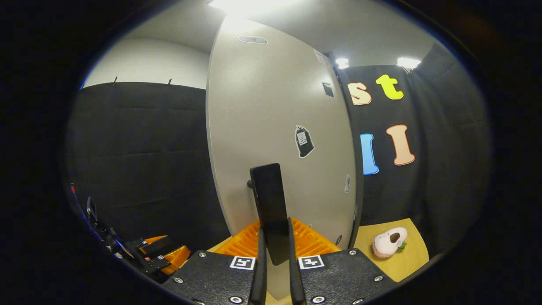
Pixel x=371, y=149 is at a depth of 71.4 centimeters.
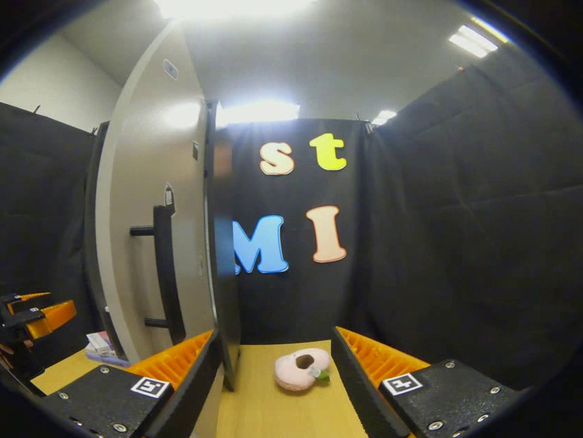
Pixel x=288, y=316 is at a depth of 91.3 centimeters.
